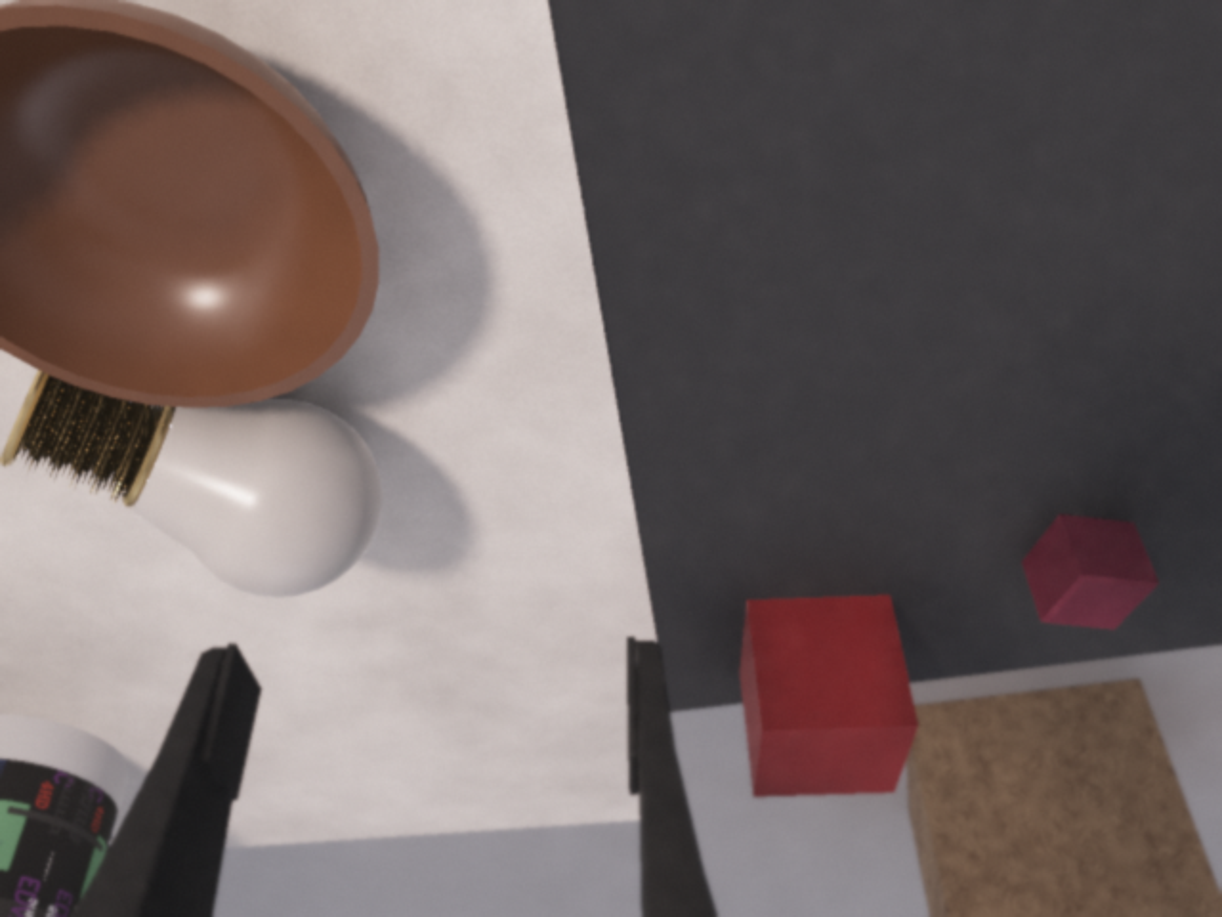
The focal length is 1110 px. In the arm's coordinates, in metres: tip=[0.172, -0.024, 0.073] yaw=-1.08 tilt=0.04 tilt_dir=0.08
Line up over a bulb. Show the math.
Bulb: pixel (218, 478)
Going straight down, the gripper lands at: (487, 156)
Error right in the picture: about -0.058 m
Error up in the picture: about -0.052 m
Picture right, in the arm's axes = (cos(yaw), sin(yaw)) = (cos(-1.08), sin(-1.08)) = (0.471, -0.882)
Picture up, in the arm's axes = (-sin(yaw), cos(yaw)) = (0.882, 0.471)
Move = error right * picture right + error up * picture up = -0.058 * (0.471, -0.882) + (-0.052) * (0.882, 0.471) = (-0.073, 0.027) m
New position = tip + move = (0.172, -0.024) + (-0.073, 0.027) = (0.099, 0.003) m
Length of the move = sqrt((-0.073)^2 + 0.027^2) = 0.078 m
Lined up before the move (within 0.02 m)? 0.078 >= 0.02, so no
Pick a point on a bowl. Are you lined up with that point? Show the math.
Bowl: pixel (170, 211)
Going straight down, the gripper lands at: (487, 156)
Error right in the picture: about -0.061 m
Error up in the picture: about -0.007 m
Picture right, in the arm's axes = (cos(yaw), sin(yaw)) = (cos(-1.08), sin(-1.08)) = (0.471, -0.882)
Picture up, in the arm's axes = (-sin(yaw), cos(yaw)) = (0.882, 0.471)
Move = error right * picture right + error up * picture up = -0.061 * (0.471, -0.882) + (-0.007) * (0.882, 0.471) = (-0.035, 0.051) m
New position = tip + move = (0.172, -0.024) + (-0.035, 0.051) = (0.137, 0.027) m
Length of the move = sqrt((-0.035)^2 + 0.051^2) = 0.062 m
Lined up (within 0.02 m)? 0.062 >= 0.02, so no
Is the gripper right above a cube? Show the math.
Cube: pixel (825, 696)
Going straight down, the gripper lands at: (487, 156)
Error right in the picture: about 0.076 m
Error up in the picture: about -0.151 m
Picture right, in the arm's axes = (cos(yaw), sin(yaw)) = (cos(-1.08), sin(-1.08)) = (0.471, -0.882)
Picture up, in the arm's axes = (-sin(yaw), cos(yaw)) = (0.882, 0.471)
Move = error right * picture right + error up * picture up = 0.076 * (0.471, -0.882) + (-0.151) * (0.882, 0.471) = (-0.097, -0.138) m
New position = tip + move = (0.172, -0.024) + (-0.097, -0.138) = (0.075, -0.162) m
Length of the move = sqrt((-0.097)^2 + (-0.138)^2) = 0.169 m
Lined up (within 0.02 m)? 0.169 >= 0.02, so no
